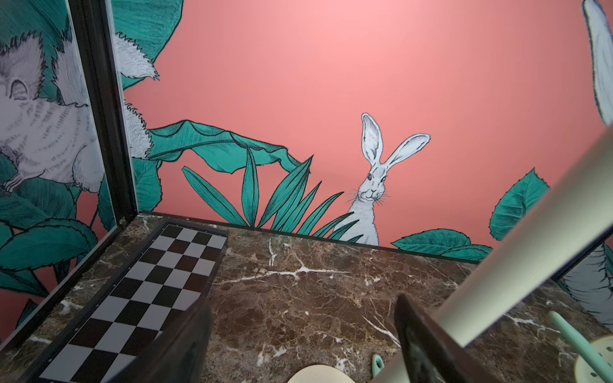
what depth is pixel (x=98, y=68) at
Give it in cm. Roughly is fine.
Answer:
It's 33 cm away.
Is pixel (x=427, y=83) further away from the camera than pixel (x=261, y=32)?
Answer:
Yes
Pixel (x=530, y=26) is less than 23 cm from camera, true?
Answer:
No
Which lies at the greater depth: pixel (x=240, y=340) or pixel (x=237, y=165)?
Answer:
That would be pixel (x=237, y=165).
